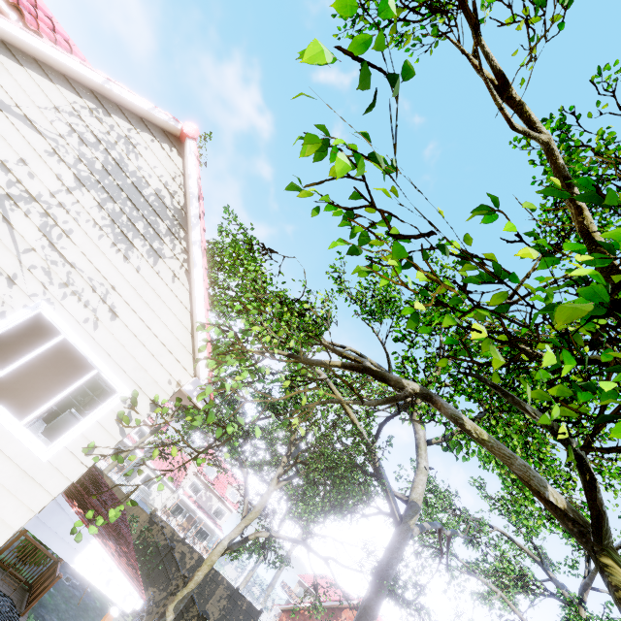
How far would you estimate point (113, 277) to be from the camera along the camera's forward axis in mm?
5469

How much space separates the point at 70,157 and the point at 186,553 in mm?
26673

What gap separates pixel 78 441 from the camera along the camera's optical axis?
4809 mm

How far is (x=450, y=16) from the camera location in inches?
260

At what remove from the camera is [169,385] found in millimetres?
5660

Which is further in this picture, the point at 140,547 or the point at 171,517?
the point at 171,517

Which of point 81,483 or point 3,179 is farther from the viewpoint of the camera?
point 81,483

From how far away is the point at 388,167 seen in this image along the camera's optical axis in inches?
102

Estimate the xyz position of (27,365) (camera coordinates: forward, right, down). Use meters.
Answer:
(6.88, -6.27, 1.22)

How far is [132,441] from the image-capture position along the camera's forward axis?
37.0 m

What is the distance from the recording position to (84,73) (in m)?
5.57

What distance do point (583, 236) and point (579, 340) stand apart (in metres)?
4.82

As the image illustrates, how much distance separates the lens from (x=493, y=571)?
3097 cm

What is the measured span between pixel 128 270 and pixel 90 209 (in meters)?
1.21

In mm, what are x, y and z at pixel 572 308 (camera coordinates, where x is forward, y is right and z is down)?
(1087, 919, -8)

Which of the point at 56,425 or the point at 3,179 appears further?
the point at 56,425

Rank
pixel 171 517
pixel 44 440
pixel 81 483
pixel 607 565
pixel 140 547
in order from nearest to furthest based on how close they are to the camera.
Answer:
pixel 607 565 < pixel 81 483 < pixel 44 440 < pixel 140 547 < pixel 171 517

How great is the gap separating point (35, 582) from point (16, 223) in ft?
36.6

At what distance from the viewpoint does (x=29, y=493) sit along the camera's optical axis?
4.41 m

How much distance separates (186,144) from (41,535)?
8078 millimetres

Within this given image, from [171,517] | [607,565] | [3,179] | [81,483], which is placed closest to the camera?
[607,565]

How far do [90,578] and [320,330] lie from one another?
1113 cm

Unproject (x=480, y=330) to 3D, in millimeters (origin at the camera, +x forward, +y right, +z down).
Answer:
(1815, 996, 116)
